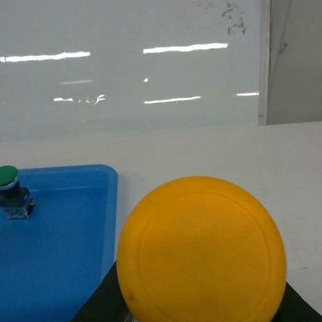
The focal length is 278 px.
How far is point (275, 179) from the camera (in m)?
0.48
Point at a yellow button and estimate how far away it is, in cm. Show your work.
Location: (202, 251)
Edges: (117, 254), (285, 254)
Size in pixels = 285 - 117 = 168 px
True size ~ 4.0 cm
Depth = focal length * true size / size in pixels = 278 * 4.0 / 168 = 6.6 cm
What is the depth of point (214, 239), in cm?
6.5
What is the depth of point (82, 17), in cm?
52.8
